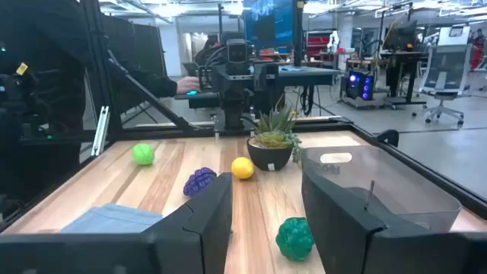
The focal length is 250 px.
(1) If this photo were converted to a disparity image with closer points shown lighter, which would be darker, the potted plant or the dark green toy pepper seen at <294, 240>?
Solution: the potted plant
(2) If the potted plant is the target, is a rightward correction in the camera view the wrong move?
Solution: no
(3) To come at the potted plant from its side facing the gripper, should you approach it from its right or left, in the camera's view?
Solution: left
(4) Rebuilding this photo as paper cutout layers, should the potted plant be placed behind the dark green toy pepper seen at <294, 240>?
Solution: yes
